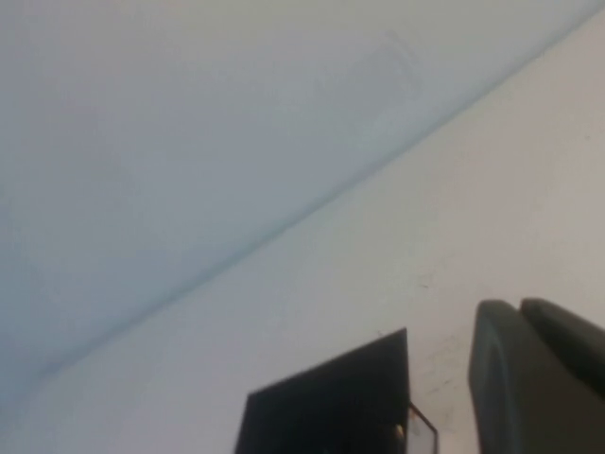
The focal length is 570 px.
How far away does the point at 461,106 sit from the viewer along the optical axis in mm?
742

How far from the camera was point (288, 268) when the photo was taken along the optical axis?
73.8 cm

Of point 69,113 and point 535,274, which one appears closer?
point 535,274

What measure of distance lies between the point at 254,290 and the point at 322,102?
0.260m

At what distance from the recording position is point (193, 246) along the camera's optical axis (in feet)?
2.715

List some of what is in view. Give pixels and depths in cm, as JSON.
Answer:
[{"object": "case", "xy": [331, 402], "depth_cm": 42.9}]

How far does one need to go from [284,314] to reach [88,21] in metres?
0.399

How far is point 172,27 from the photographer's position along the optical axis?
0.657 metres

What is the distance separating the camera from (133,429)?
2.203 ft

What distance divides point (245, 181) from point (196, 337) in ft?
0.720

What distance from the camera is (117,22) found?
2.132ft

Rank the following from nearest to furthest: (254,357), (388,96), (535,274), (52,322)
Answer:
1. (535,274)
2. (254,357)
3. (388,96)
4. (52,322)

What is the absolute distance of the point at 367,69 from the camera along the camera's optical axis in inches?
27.85

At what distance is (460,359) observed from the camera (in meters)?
0.436

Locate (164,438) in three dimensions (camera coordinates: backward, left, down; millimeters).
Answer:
(-616, 140, 220)

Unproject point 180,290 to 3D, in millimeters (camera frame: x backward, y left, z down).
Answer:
(-869, 175, 88)

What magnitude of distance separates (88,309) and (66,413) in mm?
152

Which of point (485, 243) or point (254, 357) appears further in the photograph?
point (254, 357)
